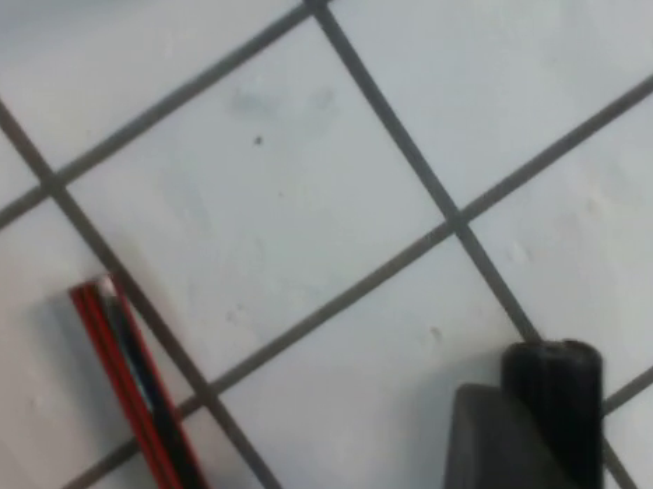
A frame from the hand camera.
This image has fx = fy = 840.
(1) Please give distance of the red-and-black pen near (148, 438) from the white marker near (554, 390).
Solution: around 2.4 inches
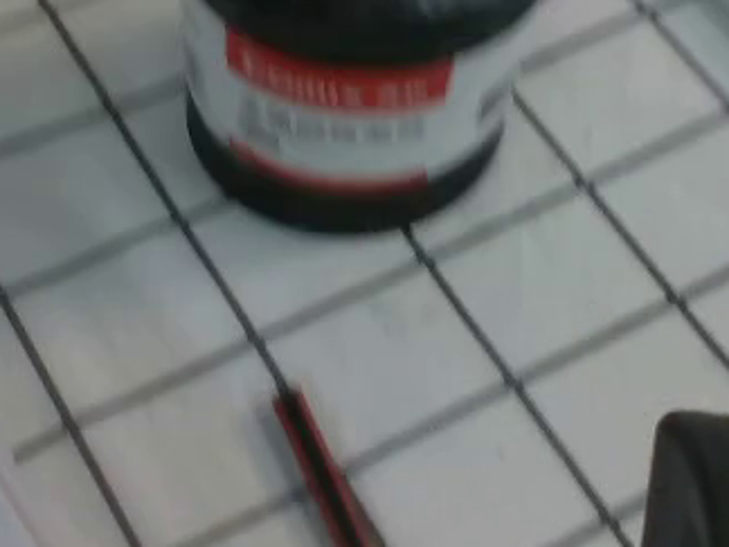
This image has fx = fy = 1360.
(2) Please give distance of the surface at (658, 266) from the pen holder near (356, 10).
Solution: around 4.8 inches
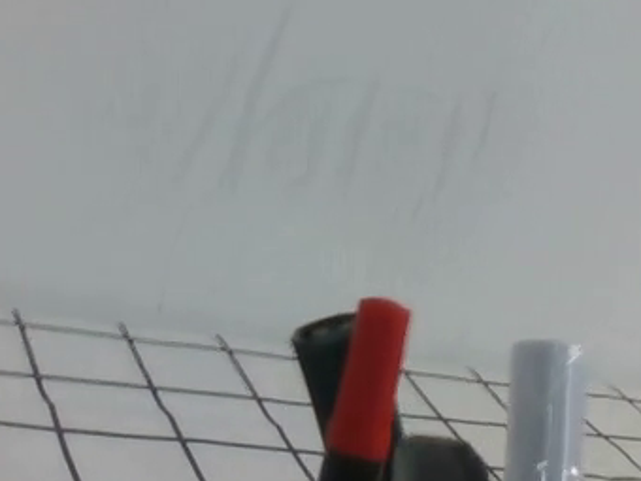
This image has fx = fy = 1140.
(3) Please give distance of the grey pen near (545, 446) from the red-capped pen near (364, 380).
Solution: around 1.9 inches
